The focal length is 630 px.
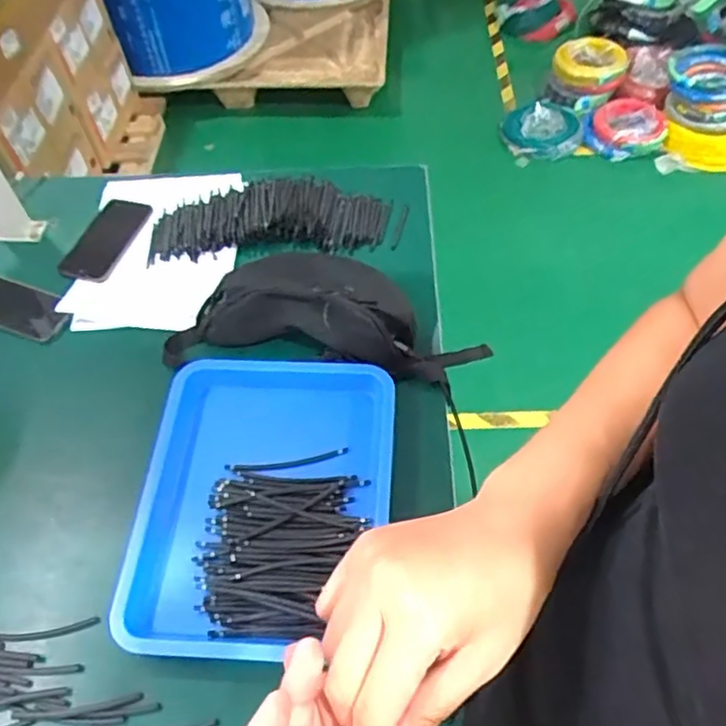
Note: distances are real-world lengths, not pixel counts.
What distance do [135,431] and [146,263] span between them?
271 mm

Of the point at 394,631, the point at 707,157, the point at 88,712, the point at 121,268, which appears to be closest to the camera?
the point at 394,631

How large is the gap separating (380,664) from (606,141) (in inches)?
87.20

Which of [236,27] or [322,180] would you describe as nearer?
[322,180]

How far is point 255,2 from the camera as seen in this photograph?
7.535 feet

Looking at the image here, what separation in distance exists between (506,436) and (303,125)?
4.654 ft

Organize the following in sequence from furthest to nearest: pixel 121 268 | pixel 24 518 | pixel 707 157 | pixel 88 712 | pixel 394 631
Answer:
1. pixel 707 157
2. pixel 121 268
3. pixel 24 518
4. pixel 88 712
5. pixel 394 631

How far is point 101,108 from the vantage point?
6.392 feet

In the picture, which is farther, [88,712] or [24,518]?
[24,518]

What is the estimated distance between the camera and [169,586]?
25.14 inches

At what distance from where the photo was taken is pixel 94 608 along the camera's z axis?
0.64 m

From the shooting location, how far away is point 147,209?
1.00m

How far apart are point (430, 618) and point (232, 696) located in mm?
423

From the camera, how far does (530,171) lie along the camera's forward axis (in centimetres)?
211.0

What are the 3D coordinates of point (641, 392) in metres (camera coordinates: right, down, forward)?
(0.157, 0.017, 0.353)

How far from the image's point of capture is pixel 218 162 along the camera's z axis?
7.894 ft

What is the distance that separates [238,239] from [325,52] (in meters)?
1.62

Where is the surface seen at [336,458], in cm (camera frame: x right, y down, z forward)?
(-3.1, 10.9, 71.7)

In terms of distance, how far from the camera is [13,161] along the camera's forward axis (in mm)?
1508

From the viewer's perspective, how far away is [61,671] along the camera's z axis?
603mm

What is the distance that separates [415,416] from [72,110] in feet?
5.19

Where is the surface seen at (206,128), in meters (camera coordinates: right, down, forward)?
(-0.559, -0.838, 2.289)

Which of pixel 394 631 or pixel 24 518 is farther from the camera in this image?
pixel 24 518
